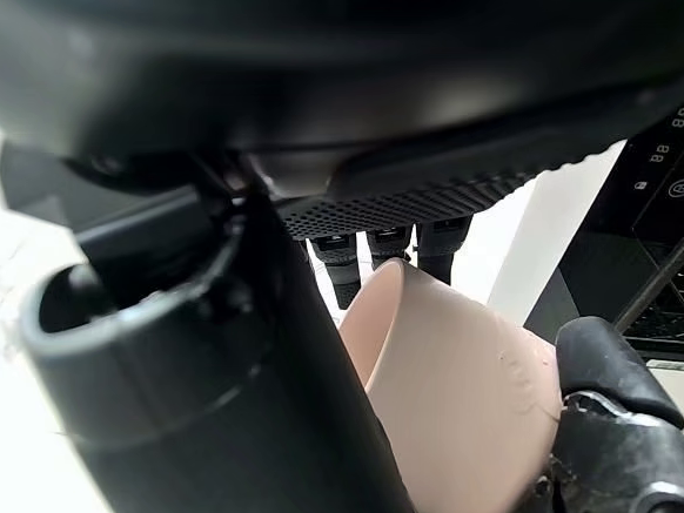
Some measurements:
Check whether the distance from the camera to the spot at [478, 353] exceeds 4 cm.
Yes
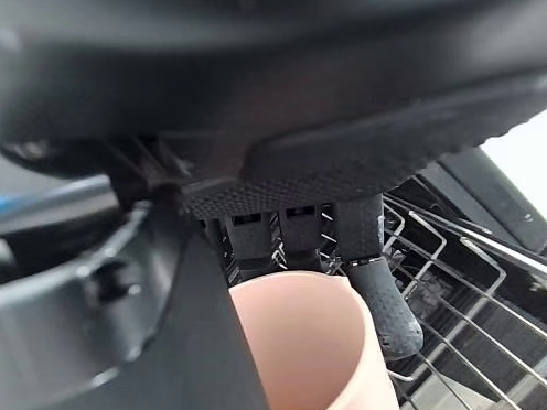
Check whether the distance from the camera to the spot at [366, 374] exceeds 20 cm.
No
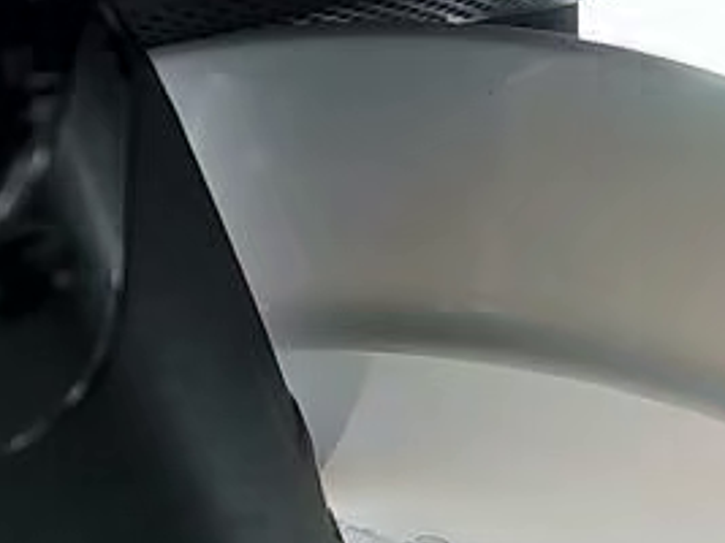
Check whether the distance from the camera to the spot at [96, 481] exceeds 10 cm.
No
